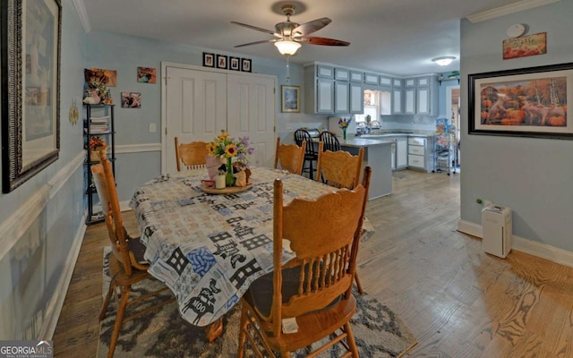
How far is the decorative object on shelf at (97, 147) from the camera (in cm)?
356.1
